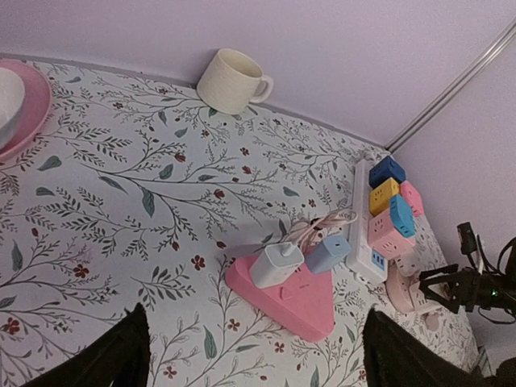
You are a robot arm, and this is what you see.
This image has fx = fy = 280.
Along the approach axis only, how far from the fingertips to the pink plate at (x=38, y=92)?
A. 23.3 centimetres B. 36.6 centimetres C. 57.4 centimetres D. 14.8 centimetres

A. 23.3 centimetres

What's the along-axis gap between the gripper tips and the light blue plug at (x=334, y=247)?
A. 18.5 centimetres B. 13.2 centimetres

A. 18.5 centimetres

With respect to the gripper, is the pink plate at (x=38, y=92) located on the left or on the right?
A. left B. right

A. left

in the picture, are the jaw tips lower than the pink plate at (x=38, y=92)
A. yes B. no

A. yes

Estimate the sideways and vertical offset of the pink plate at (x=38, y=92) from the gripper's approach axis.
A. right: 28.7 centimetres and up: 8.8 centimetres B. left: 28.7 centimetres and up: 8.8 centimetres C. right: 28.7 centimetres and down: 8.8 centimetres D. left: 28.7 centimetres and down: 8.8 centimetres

B. left: 28.7 centimetres and up: 8.8 centimetres

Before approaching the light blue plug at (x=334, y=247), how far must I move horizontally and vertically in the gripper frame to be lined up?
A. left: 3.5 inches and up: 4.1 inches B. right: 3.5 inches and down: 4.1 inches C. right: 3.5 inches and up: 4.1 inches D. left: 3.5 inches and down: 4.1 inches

B. right: 3.5 inches and down: 4.1 inches

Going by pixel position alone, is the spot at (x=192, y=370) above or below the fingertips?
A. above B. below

B. below

